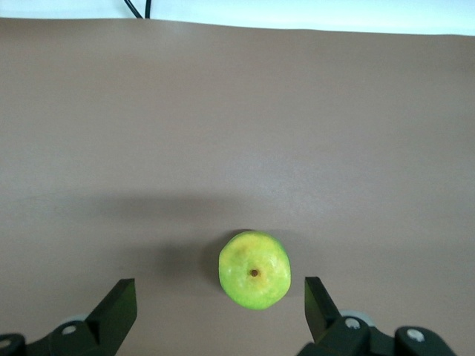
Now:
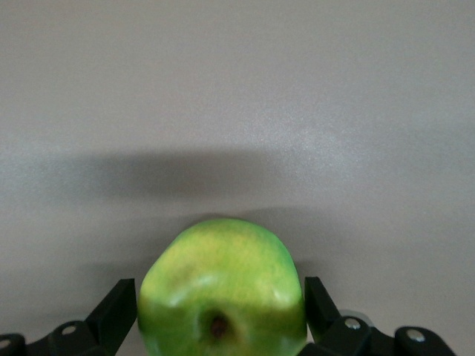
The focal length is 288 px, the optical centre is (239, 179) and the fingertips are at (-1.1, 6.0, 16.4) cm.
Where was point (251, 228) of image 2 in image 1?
[270, 234]
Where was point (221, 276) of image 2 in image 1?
[258, 250]
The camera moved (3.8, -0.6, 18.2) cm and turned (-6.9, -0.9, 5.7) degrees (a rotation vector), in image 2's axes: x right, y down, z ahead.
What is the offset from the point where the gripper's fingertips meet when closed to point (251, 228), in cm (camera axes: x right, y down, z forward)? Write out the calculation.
Same point in image 1: (270, 234)
Lens distortion: small
With the camera's turn undone = (270, 234) rotated by (6.9, 0.9, -5.7) degrees = (278, 195)
Disparity in y = 195 - 228 = -33 px
Pixels from centre = 195 - 179 = 16 px
Depth = (focal length × move down - pixels from centre × move ahead) / disparity = (288 × (-0.6) - 16 × 18.2) / (-33) = (-172.8 - 291.2) / (-33) = -464 / (-33) = 14.1 cm
Right of the camera = (x - centre x) × depth / focal length = (251 - 239) × 14.1 / 288 = 0.6 cm
Down from the camera = (y - centre y) × depth / focal length = (228 - 179) × 14.1 / 288 = 2.4 cm
From the fingertips = (right, down, depth) - fingertips = (0.6, 2.4, 14.1) - (-1.1, 6.0, 16.4) = (1.7, -3.6, -2.3) cm
If I closed now, would that point be between the fingertips? no
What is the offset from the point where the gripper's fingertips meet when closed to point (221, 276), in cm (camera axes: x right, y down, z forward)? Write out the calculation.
Same point in image 1: (258, 250)
Lens distortion: small
With the camera's turn undone = (258, 250) rotated by (6.9, 0.9, -5.7) degrees = (267, 212)
Disparity in y = 212 - 276 = -64 px
Pixels from centre = 212 - 179 = 33 px
Depth = (focal length × move down - pixels from centre × move ahead) / disparity = (288 × (-0.6) - 33 × 18.2) / (-64) = (-172.8 - 600.6) / (-64) = -773.4 / (-64) = 12.1 cm
Right of the camera = (x - centre x) × depth / focal length = (221 - 239) × 12.1 / 288 = -0.8 cm
Down from the camera = (y - centre y) × depth / focal length = (276 - 179) × 12.1 / 288 = 4.1 cm
From the fingertips = (right, down, depth) - fingertips = (-0.8, 4.1, 12.1) - (-1.1, 6.0, 16.4) = (0.3, -1.9, -4.3) cm
If I closed now, would that point be between the fingertips? no
